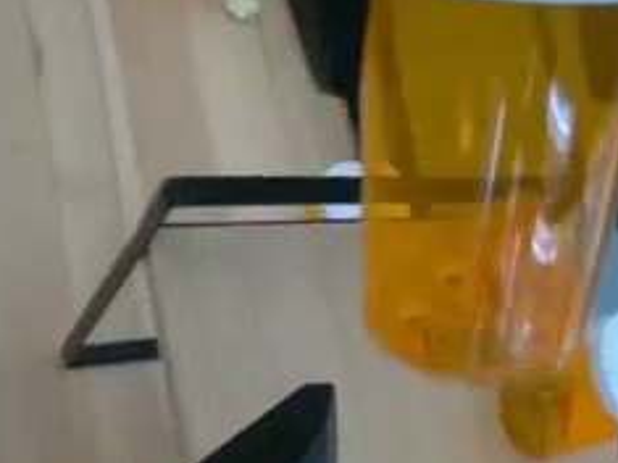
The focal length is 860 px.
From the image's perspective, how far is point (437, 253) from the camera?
0.125 m

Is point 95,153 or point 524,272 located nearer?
point 524,272

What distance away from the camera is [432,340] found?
0.434 feet

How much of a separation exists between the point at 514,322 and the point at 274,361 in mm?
182

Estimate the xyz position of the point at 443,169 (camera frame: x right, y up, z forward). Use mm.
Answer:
(19, 9, 119)

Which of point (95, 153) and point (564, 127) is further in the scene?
point (95, 153)

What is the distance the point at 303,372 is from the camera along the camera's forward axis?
0.305 metres

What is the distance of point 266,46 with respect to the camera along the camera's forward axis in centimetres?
56.3

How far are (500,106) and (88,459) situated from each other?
1.117 feet

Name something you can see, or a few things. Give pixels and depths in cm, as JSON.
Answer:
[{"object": "orange medicine bottle", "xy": [498, 167], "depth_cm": 11.6}]

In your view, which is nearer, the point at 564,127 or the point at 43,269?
the point at 564,127

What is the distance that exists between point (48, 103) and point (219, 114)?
0.322 feet

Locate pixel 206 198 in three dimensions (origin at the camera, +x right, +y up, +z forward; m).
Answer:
(-0.033, 0.010, 0.285)

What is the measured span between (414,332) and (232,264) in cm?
18.3

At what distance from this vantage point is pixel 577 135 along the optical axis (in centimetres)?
11.4

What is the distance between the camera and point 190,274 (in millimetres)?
303

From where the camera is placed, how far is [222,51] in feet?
1.791

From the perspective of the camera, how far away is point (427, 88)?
0.373 feet
